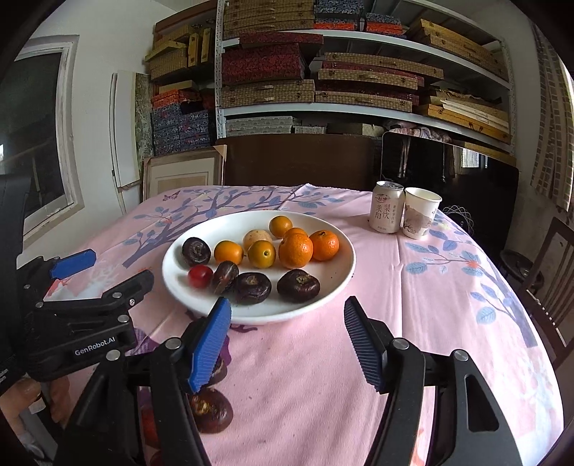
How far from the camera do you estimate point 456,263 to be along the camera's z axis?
279 mm

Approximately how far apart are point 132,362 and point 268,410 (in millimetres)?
123

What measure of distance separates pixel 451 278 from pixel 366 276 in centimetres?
13.4

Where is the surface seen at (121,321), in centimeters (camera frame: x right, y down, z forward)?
(-9.1, 4.2, 9.0)

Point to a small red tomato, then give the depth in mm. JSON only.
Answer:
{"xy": [200, 276], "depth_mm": 243}

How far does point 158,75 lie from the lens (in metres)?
1.000

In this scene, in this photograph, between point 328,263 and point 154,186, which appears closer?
point 328,263

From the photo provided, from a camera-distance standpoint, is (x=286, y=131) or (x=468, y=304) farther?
(x=286, y=131)

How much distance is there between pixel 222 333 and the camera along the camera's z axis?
9.7 centimetres

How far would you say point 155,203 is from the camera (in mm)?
563

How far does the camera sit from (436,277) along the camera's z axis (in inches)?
10.35

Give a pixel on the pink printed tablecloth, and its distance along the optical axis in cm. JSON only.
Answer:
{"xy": [431, 305], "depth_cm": 22.1}

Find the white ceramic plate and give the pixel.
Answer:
(343, 272)

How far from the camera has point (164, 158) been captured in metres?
1.202

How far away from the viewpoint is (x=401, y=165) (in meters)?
0.945

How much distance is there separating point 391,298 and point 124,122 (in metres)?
1.667

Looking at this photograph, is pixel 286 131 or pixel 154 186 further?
pixel 154 186

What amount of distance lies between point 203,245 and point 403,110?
1.177 meters

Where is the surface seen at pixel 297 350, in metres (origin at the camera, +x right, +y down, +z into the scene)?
(0.008, 0.101, 0.193)

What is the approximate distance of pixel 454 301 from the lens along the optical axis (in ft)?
0.710
